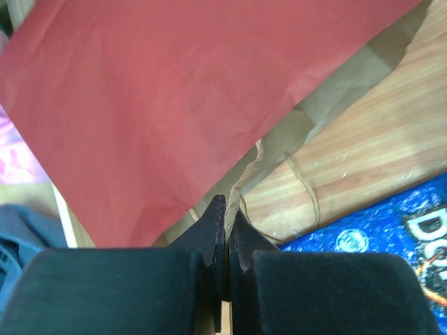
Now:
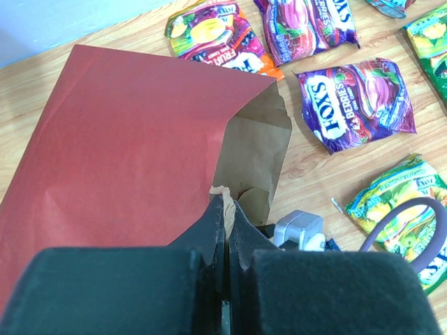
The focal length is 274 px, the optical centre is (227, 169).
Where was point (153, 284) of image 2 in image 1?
on the gripper
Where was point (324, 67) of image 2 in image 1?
out of view
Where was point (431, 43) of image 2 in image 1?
out of view
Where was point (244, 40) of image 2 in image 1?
out of view
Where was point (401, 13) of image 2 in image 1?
out of view
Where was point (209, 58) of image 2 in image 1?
out of view
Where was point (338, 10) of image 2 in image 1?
out of view
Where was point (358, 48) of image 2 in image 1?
out of view
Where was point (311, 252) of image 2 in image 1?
on the gripper
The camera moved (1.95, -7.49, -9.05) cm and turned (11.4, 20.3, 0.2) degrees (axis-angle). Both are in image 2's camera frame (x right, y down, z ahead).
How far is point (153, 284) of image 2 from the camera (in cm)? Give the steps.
In image 1: it moves with the camera, so can't triangulate
Depth by eye ~ 3.2 cm
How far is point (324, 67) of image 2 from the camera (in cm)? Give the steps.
In image 1: out of view, so can't triangulate
Depth by eye ~ 42.7 cm
